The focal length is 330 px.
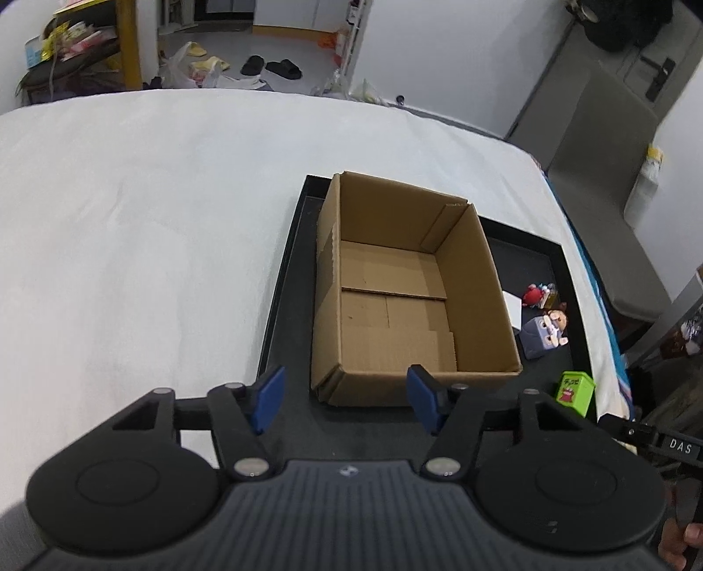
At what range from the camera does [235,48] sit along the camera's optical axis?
1.62m

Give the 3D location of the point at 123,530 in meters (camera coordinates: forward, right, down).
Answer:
(0.034, -0.038, 0.040)

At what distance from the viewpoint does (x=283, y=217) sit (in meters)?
0.39

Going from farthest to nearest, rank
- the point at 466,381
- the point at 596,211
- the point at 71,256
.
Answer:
the point at 596,211 → the point at 71,256 → the point at 466,381

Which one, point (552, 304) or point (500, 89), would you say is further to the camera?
point (500, 89)

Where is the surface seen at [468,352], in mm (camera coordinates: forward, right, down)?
(298, 114, 57)

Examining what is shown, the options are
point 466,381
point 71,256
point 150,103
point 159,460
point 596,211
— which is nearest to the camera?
point 159,460

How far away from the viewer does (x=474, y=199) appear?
0.50 meters

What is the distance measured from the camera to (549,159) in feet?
3.73

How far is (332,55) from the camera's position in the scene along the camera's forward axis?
5.846ft

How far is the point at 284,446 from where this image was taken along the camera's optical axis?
25.6 cm

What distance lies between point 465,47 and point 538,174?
99.8 cm

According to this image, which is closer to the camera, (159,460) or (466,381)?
(159,460)

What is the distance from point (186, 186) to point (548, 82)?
63.77 inches

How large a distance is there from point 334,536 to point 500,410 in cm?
6.3

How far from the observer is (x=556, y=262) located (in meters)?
0.44

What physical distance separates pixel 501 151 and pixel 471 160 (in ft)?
0.42

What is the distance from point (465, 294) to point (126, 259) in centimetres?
37.1

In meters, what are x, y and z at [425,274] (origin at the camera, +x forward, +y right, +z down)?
(0.370, 0.088, -0.021)

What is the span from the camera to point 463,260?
32.8 cm

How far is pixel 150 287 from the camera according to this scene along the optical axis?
30.0cm

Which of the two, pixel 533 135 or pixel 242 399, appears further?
pixel 533 135

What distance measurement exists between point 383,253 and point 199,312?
21.0 cm
